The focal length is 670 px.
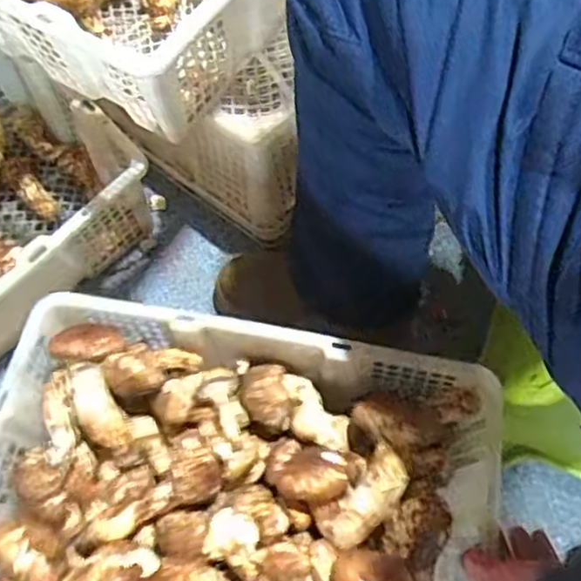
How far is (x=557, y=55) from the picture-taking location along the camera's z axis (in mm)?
372

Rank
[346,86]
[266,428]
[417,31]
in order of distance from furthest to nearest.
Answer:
[266,428], [346,86], [417,31]

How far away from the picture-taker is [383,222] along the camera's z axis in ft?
1.991

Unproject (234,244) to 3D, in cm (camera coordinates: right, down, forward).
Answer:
(-7.3, -6.3, 89.3)

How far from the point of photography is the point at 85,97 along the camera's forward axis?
749mm

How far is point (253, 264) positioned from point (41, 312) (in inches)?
9.58

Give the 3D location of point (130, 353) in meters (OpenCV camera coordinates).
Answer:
(-0.158, 0.060, 0.690)

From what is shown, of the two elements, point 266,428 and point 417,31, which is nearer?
point 417,31

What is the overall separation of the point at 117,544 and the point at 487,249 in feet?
1.396

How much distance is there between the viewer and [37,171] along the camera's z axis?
901mm

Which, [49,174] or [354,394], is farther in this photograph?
[49,174]

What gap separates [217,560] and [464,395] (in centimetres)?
27.5

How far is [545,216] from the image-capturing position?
38.3 cm

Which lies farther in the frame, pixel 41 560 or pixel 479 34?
pixel 41 560

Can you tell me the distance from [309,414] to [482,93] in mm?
392

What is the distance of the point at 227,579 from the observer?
2.131 feet

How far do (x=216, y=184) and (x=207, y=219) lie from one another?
70 millimetres

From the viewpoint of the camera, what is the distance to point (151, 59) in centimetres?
54.7

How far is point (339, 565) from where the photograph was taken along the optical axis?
23.99 inches

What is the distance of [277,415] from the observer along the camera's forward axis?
689 millimetres

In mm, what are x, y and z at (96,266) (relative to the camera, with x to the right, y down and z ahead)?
(-241, -32, 855)

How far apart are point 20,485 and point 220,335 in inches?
8.51

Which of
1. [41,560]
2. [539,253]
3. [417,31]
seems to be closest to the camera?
[539,253]
